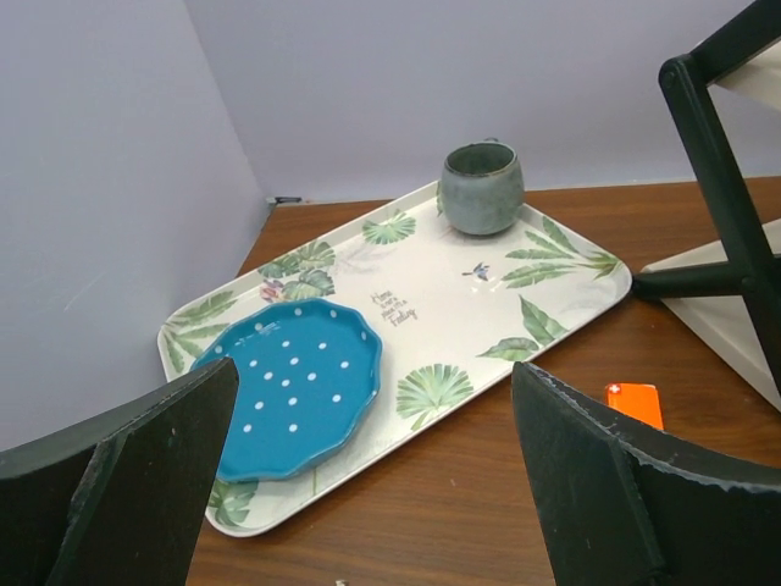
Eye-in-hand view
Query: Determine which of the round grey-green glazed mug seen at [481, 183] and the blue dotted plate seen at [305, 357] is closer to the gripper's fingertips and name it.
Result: the blue dotted plate
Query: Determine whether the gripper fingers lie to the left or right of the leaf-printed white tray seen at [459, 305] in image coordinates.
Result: left
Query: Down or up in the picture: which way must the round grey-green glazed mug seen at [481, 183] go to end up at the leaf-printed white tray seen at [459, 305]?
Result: down
